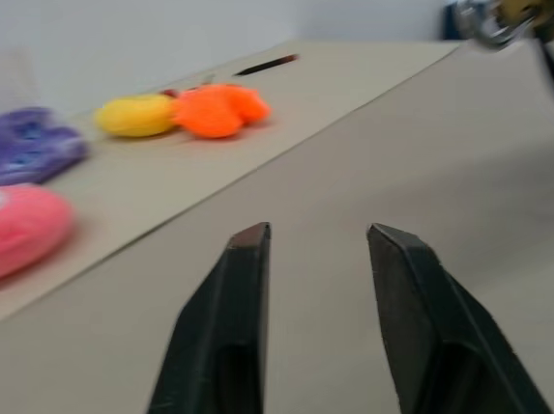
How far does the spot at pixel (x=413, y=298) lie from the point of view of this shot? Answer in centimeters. 6.8 cm.
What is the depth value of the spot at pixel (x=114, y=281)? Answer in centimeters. 24.0 cm.
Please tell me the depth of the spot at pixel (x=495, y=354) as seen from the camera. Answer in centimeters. 6.1 cm.
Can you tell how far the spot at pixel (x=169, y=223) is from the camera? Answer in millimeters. 291 mm.
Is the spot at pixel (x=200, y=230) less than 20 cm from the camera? No.
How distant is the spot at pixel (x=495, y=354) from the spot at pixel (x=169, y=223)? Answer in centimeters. 25.9 cm.
